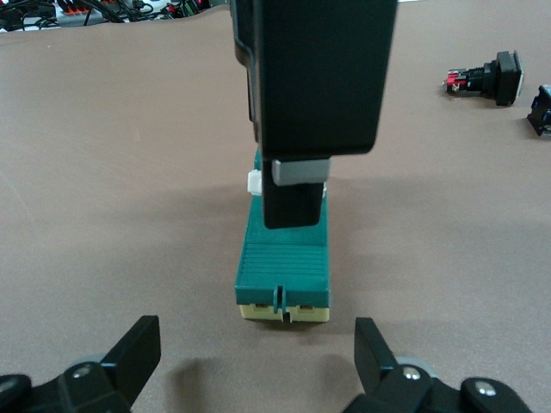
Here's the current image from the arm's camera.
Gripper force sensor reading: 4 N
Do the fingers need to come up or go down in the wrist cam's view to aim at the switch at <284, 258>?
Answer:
It has to go up to point at the switch at <284, 258>.
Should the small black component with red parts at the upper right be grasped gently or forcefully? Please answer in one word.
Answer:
Gently
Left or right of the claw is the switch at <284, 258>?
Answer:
That's right.
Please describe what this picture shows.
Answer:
A robot's wrist camera looks down on a beige surface holding a teal and pale yellow component beneath a dark overhanging object, with small black parts to the right and a tangle of wires in the upper left corner.
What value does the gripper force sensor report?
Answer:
4 N
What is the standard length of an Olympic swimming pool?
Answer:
50 metres
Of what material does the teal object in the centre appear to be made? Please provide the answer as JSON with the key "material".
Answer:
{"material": "plastic"}
